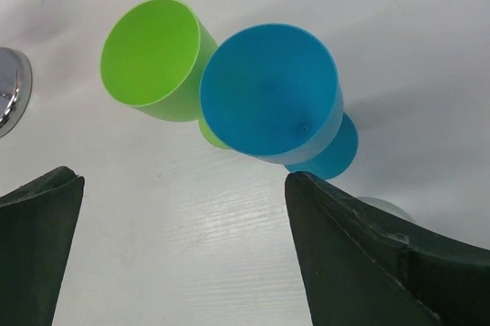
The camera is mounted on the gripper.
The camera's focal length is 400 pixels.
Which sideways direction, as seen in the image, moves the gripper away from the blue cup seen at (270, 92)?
Left

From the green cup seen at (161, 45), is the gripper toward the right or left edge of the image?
Right

